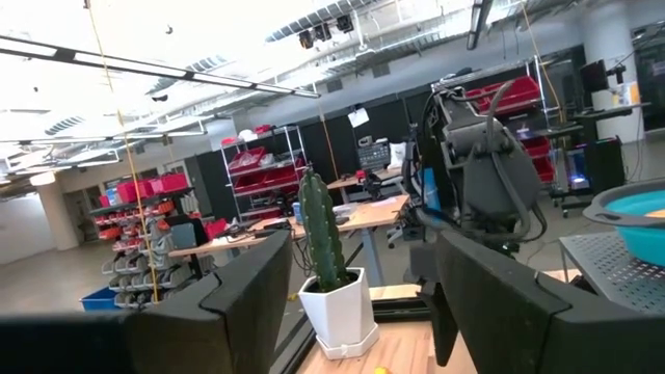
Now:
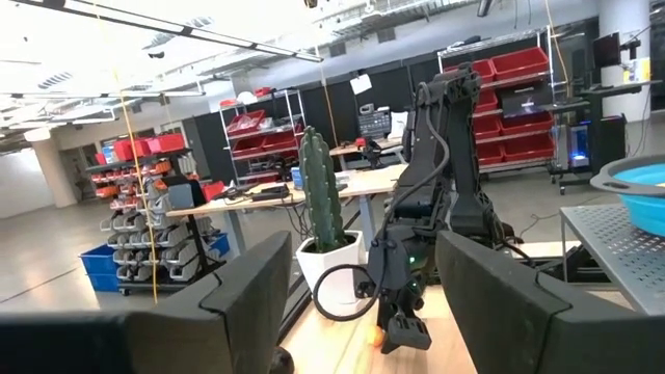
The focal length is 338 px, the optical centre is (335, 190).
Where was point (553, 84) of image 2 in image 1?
[546, 110]
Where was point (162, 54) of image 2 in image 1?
[166, 97]
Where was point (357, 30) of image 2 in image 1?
[353, 67]
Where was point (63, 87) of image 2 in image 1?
[70, 132]
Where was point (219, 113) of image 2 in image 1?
[221, 151]
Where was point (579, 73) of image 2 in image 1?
[570, 97]
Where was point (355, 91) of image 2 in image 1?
[353, 125]
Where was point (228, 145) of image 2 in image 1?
[229, 182]
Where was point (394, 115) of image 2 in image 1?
[392, 146]
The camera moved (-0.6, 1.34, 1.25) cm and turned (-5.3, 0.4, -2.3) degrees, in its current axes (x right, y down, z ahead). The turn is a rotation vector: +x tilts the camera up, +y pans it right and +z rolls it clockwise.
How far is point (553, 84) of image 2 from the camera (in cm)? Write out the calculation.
Same point in image 1: (546, 110)
Lens distortion: small
With the camera's turn undone = (546, 110) rotated by (5.3, -0.4, 2.3) degrees = (552, 85)
Disparity in x = 552 − 553 = -1 px, too small to triangulate
Estimated depth ≈ 367.7 cm
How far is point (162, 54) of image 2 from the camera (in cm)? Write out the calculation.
Same point in image 1: (166, 97)
Lens distortion: small
With the camera's turn undone = (166, 97) rotated by (5.3, -0.4, 2.3) degrees = (162, 55)
Disparity in y = 55 − 54 = 1 px, too small to triangulate
Estimated depth ≈ 503.5 cm
